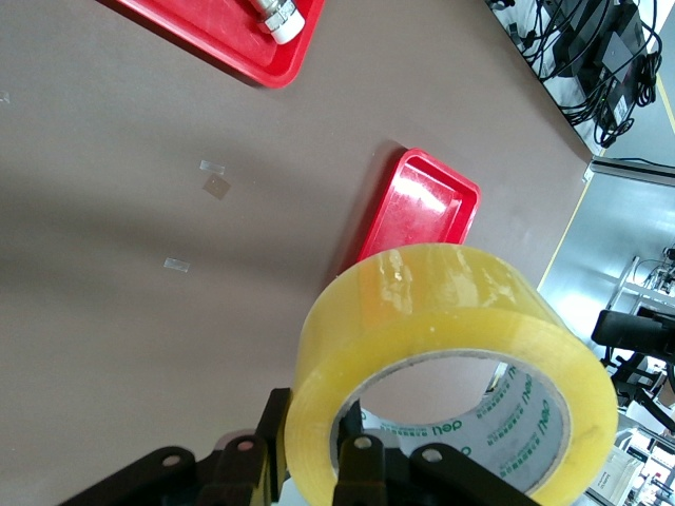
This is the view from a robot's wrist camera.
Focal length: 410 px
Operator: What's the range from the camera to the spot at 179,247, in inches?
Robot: 21 inches
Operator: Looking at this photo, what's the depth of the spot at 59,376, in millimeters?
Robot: 488 millimeters
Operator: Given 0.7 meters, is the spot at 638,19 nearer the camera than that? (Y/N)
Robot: N
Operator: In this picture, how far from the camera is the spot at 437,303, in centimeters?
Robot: 12 centimeters
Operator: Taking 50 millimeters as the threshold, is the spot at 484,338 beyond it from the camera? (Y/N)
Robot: Y
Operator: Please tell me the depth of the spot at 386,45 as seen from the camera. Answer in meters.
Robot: 0.61 meters
